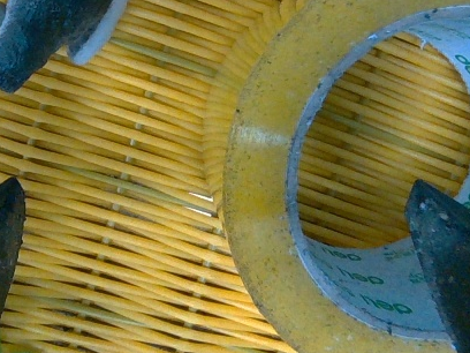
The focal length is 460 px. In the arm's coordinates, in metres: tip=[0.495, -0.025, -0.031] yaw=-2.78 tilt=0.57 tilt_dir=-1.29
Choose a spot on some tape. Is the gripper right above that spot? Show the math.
Tape: pixel (257, 177)
Going straight down, the gripper lands at: (215, 195)
Gap right in the image ~ 0.009 m
Gap up in the image ~ 0.004 m
Image right, in the arm's axes = (cos(yaw), sin(yaw)) = (cos(-2.78), sin(-2.78)) = (-0.935, -0.354)
Image up, in the arm's axes = (-sin(yaw), cos(yaw)) = (0.354, -0.935)
Move = gap right * image right + gap up * image up = 0.009 * (-0.935, -0.354) + 0.004 * (0.354, -0.935) = (-0.007, -0.007) m
Goal = tip + move = (0.495, -0.025) + (-0.007, -0.007) = (0.488, -0.032) m
Distance to move = sqrt((-0.007)**2 + (-0.007)**2) = 0.010 m
Lined up (within 0.02 m)? 0.010 < 0.02, so yes
